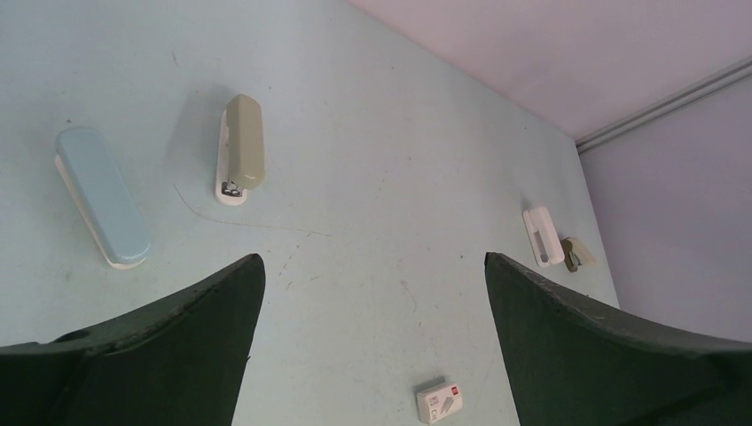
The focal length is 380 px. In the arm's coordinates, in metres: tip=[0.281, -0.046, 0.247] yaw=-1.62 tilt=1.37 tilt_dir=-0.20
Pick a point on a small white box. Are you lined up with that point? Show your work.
Small white box: at (440, 399)
Going straight down, the gripper lands at: (214, 334)
Offset right in the picture ~ 0.248 m
Offset up in the picture ~ -0.054 m
Picture right, in the arm's axes = (cos(yaw), sin(yaw)) = (cos(-1.62), sin(-1.62)) = (-0.049, -0.999)
Picture up, in the arm's axes = (-sin(yaw), cos(yaw)) = (0.999, -0.049)
Move = offset right * picture right + offset up * picture up = 0.248 * (-0.049, -0.999) + (-0.054) * (0.999, -0.049) = (-0.066, -0.245) m
New position = tip + move = (0.281, -0.046) + (-0.066, -0.245) = (0.215, -0.291) m
Distance to move = sqrt((-0.066)**2 + (-0.245)**2) = 0.254 m
Lined up (within 0.02 m)? 0.254 >= 0.02, so no
